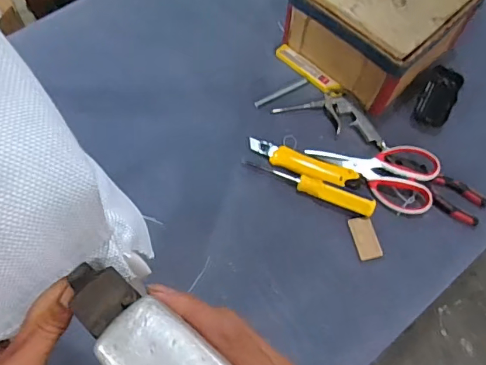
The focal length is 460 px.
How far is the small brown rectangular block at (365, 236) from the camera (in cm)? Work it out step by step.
Edge pixels: (357, 217), (372, 259)
Actual size across the view: about 6.5 cm
Size in the image = sqrt((372 - 357)^2 + (259 - 217)^2) = 45 px
Distance = focal length * actual size / size in the image = 460 * 6.5 / 45 = 66.4 cm
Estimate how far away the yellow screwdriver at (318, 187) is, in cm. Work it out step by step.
Edge pixels: (243, 163), (375, 210)
Actual size across the view: about 20.6 cm
Size in the image = sqrt((375 - 243)^2 + (210 - 163)^2) = 140 px
Distance = focal length * actual size / size in the image = 460 * 20.6 / 140 = 67.7 cm
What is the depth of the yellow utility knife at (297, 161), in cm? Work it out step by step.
Edge pixels: (248, 142), (358, 180)
Actual size across the view: about 17.7 cm
Size in the image = sqrt((358 - 248)^2 + (180 - 142)^2) = 116 px
Distance = focal length * actual size / size in the image = 460 * 17.7 / 116 = 70.2 cm
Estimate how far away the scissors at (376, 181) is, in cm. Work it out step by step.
Edge pixels: (305, 153), (432, 153)
Actual size across the view: about 18.9 cm
Size in the image = 432 - 305 = 127 px
Distance = focal length * actual size / size in the image = 460 * 18.9 / 127 = 68.5 cm
